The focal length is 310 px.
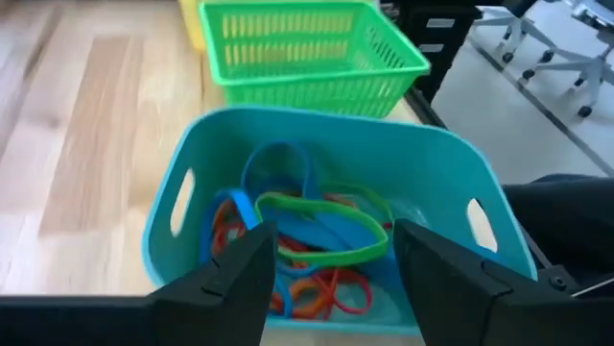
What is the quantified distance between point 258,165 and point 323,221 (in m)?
0.050

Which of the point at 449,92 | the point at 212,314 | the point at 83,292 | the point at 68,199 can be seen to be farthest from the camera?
the point at 449,92

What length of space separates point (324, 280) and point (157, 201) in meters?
0.088

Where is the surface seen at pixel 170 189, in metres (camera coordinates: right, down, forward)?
(-0.059, 0.006, 0.132)

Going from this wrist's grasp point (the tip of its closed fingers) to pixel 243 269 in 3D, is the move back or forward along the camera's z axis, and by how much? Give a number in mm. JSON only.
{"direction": "back", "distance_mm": 41}

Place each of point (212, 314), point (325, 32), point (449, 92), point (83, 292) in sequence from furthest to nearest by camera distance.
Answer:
point (449, 92) > point (325, 32) > point (83, 292) > point (212, 314)

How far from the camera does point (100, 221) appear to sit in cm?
17.8

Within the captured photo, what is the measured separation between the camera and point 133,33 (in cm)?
30.4

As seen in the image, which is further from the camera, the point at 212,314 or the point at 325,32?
the point at 325,32

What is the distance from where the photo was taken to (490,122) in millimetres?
1678

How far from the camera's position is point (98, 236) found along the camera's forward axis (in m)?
0.172

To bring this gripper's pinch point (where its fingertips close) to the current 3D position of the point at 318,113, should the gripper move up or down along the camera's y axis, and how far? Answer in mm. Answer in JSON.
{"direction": "up", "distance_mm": 52}

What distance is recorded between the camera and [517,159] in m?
1.514

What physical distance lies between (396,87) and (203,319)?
0.217 m

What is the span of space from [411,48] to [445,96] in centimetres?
173.8

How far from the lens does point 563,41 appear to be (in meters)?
2.300

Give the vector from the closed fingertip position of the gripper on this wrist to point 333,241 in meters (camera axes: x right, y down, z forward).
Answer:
(0.002, 0.015, 0.052)

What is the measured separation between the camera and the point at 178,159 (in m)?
0.140

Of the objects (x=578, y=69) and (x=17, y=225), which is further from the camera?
(x=578, y=69)

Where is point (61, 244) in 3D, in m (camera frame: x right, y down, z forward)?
(-0.134, 0.037, 0.166)

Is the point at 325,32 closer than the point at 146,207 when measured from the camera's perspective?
No

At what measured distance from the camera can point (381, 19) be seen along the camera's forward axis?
263 mm

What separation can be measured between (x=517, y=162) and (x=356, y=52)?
1.535m

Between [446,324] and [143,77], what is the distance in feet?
0.931

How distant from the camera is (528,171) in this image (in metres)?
1.470

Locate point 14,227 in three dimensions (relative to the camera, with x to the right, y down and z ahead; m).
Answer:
(-0.162, 0.028, 0.169)

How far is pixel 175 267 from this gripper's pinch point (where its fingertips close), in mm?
70
